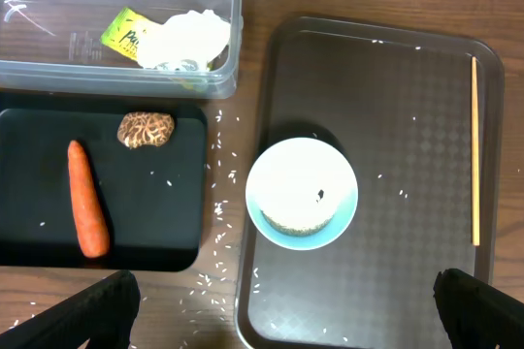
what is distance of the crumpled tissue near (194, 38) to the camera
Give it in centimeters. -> Maybe 36.6 centimeters.
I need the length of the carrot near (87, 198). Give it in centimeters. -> It's 13.7 centimeters long.
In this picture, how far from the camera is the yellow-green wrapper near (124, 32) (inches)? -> Roughly 14.7 inches from the viewpoint.
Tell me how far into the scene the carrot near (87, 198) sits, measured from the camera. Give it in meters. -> About 0.350 meters.
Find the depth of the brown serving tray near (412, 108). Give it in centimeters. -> Roughly 39.7 centimeters from the viewpoint.
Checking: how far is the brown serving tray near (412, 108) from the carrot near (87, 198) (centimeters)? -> That's roughly 40.0 centimeters.
